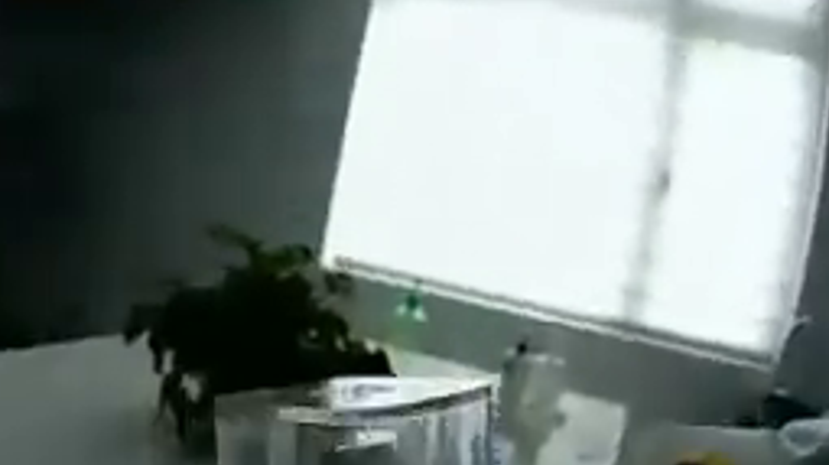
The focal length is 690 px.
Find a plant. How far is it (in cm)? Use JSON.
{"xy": [268, 326], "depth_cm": 105.1}
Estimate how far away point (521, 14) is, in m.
2.418
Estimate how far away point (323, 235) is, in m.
2.707
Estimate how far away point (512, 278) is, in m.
2.496
